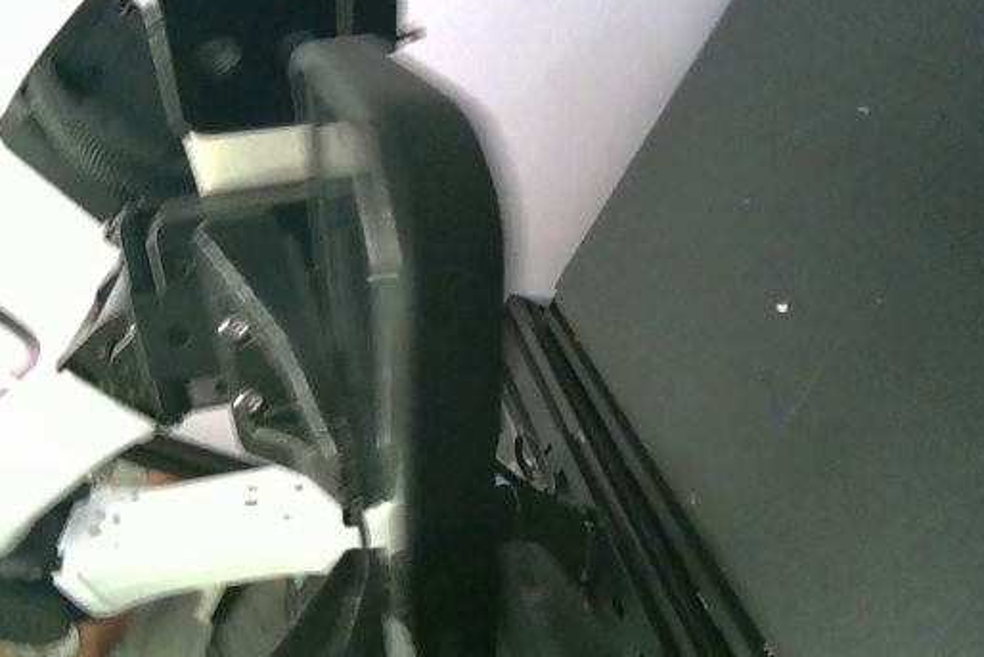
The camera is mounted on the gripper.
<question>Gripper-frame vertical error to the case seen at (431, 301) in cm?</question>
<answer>Up by 4.4cm.</answer>
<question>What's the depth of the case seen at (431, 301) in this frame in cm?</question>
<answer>Roughly 6.8cm.</answer>
